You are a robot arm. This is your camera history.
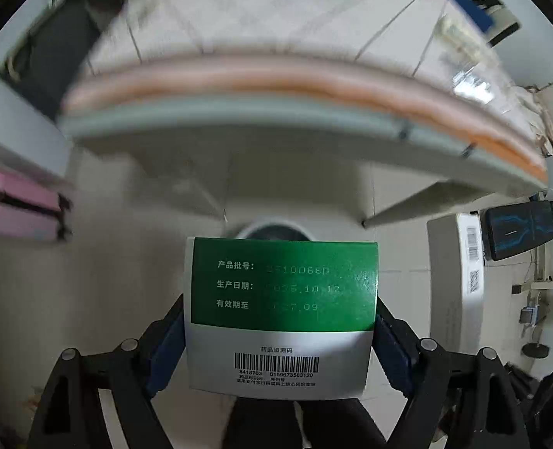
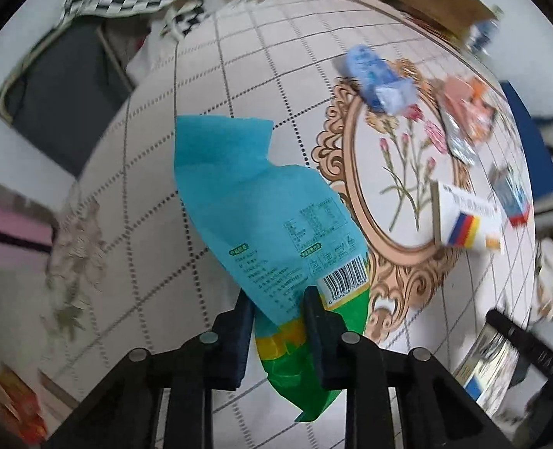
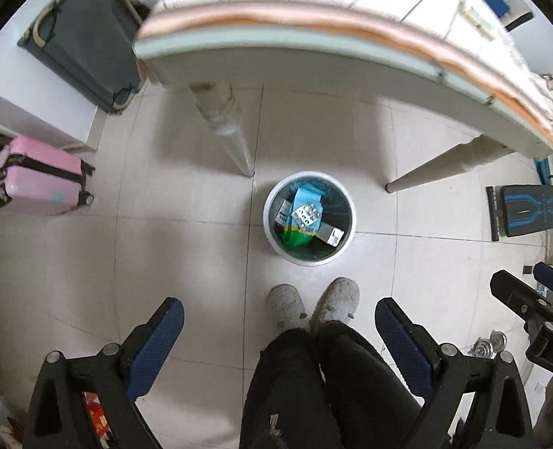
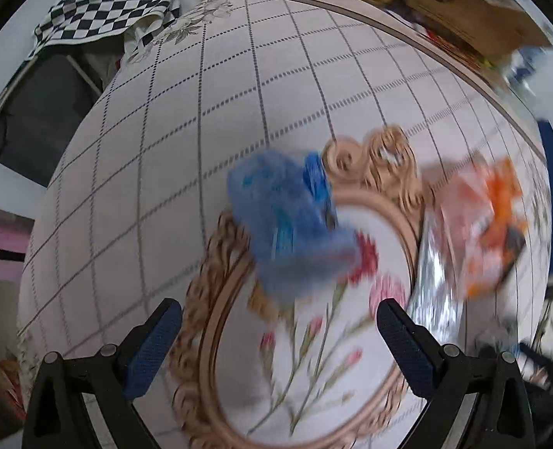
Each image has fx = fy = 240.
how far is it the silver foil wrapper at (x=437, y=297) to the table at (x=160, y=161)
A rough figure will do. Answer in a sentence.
The real-world distance between the silver foil wrapper at (x=437, y=297) and the table at (x=160, y=161) is approximately 28 centimetres.
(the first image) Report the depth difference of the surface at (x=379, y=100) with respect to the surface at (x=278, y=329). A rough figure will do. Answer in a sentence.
The depth gap between the surface at (x=278, y=329) and the farther surface at (x=379, y=100) is 8 centimetres.
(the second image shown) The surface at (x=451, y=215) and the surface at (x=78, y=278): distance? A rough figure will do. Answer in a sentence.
The real-world distance between the surface at (x=451, y=215) and the surface at (x=78, y=278) is approximately 40 centimetres.
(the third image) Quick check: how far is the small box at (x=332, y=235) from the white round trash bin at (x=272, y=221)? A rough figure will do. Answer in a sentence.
The distance separating the small box at (x=332, y=235) and the white round trash bin at (x=272, y=221) is roughly 17 centimetres.
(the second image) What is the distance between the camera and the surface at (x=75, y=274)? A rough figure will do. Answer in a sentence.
The picture puts the surface at (x=75, y=274) at a depth of 17 centimetres.
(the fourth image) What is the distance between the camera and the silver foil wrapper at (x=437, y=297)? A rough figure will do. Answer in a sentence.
The z-distance from the camera to the silver foil wrapper at (x=437, y=297) is 17 centimetres.
